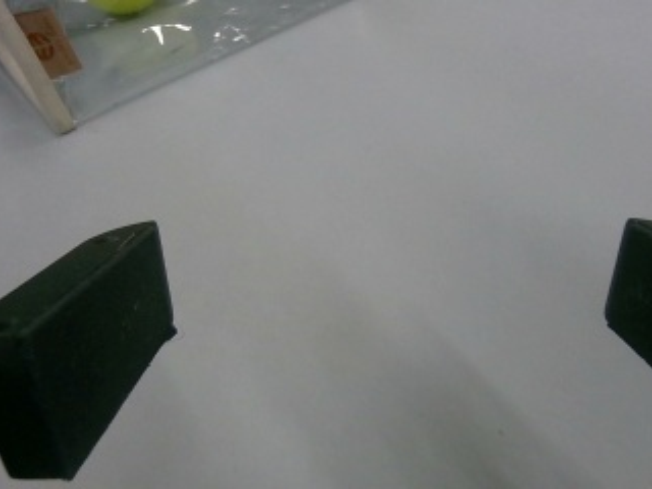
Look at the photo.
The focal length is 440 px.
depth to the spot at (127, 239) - 8.0 cm
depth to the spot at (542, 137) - 20.3 cm
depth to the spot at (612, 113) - 20.7 cm
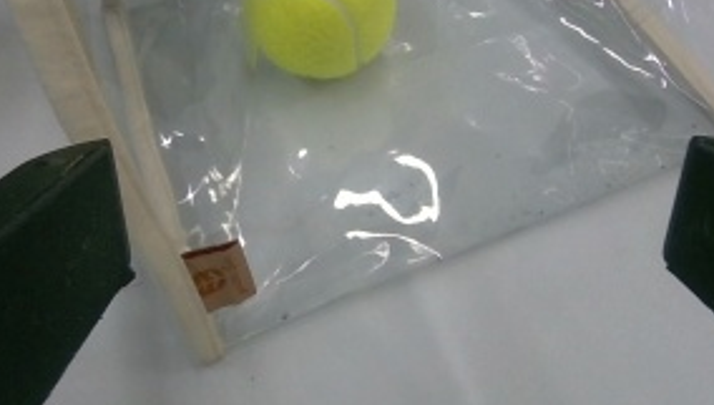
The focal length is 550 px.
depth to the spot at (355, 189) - 23.7 cm
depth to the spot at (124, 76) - 27.1 cm
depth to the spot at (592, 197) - 23.0 cm
